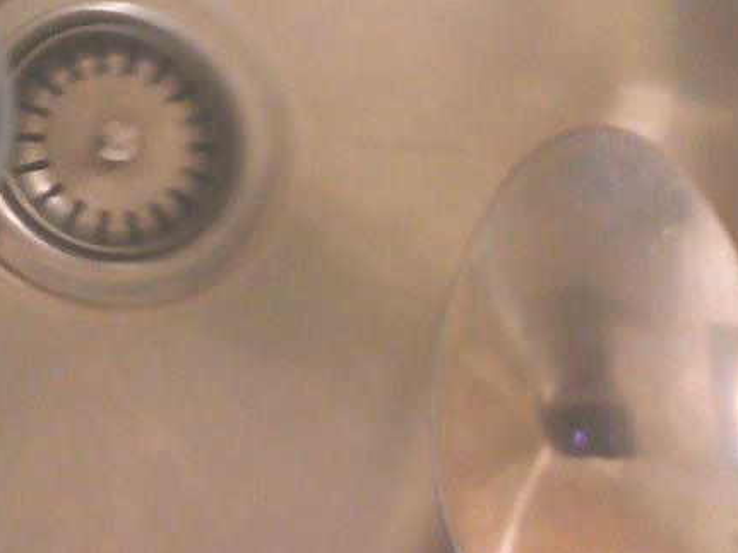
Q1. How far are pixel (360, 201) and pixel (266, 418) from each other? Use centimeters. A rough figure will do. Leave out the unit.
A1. 8

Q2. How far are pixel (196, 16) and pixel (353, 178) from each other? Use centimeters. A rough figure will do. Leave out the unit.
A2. 7

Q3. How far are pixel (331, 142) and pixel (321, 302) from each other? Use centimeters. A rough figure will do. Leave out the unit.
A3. 5

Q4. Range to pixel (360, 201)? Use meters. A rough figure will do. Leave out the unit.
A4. 0.34

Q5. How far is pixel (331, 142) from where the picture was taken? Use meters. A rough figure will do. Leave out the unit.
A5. 0.34

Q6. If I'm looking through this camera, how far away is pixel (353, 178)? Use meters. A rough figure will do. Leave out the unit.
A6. 0.34

